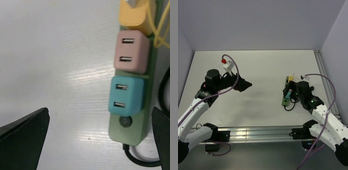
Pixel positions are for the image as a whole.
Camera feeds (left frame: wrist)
[request] If I'm looking through this camera, how far away is the green power strip at (126, 132)? Roughly is fine.
[reply] 23cm.
[request] Lateral offset, tool tip to the green power strip at (126, 132)? Roughly is fine.
[reply] 3cm right.
